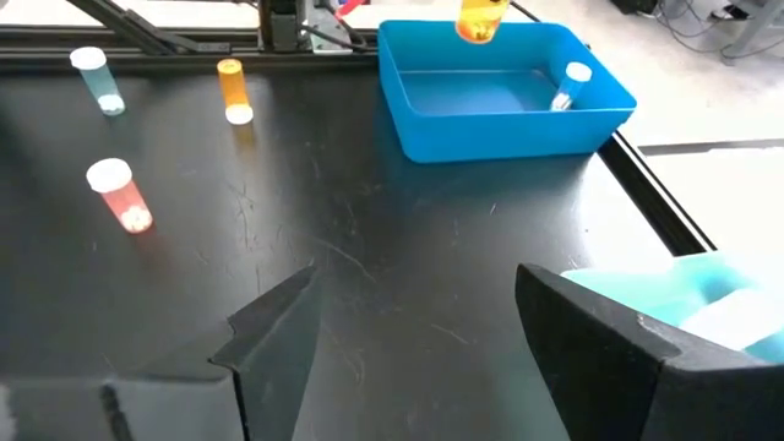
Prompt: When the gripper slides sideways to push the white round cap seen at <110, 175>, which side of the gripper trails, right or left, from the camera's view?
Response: right

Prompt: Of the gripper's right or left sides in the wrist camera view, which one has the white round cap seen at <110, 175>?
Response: left

